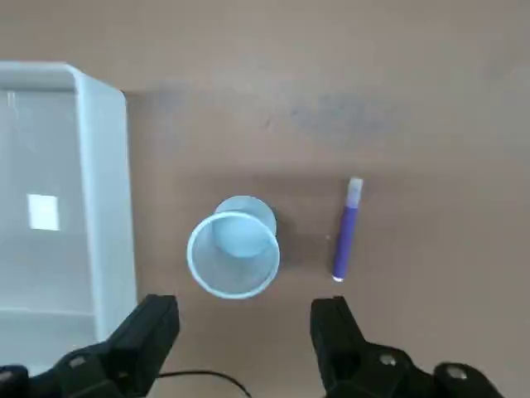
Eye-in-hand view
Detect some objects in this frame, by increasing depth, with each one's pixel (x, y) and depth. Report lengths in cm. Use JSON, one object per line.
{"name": "purple marker", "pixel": [344, 240], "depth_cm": 39.6}
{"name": "light blue cup", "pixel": [233, 253], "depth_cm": 40.3}
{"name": "white plastic bin", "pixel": [67, 272], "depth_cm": 42.4}

